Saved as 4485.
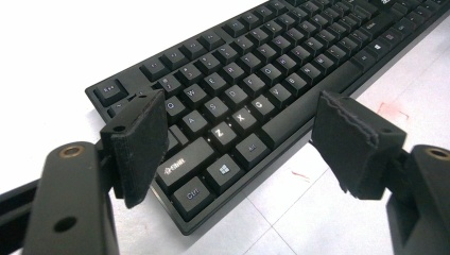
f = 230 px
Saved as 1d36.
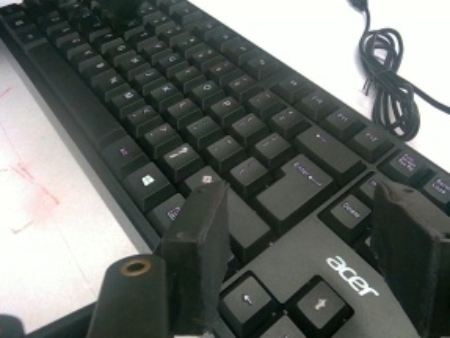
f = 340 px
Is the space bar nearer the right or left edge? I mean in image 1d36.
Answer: left
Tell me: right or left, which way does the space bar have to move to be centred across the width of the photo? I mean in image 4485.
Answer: left
